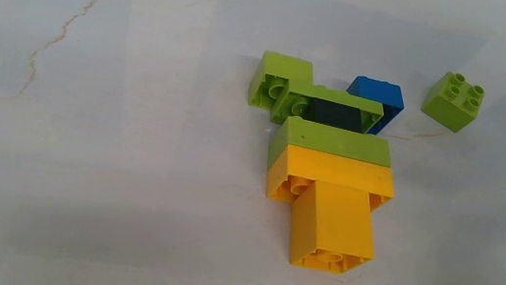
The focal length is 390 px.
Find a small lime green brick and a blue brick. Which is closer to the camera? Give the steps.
Small lime green brick: pixel (453, 100), depth ≈ 27.7 cm
Blue brick: pixel (378, 90), depth ≈ 24.4 cm
Depths: 24.4 < 27.7
Answer: blue brick
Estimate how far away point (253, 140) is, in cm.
24.5
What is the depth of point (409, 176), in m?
0.261
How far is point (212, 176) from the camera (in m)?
0.227
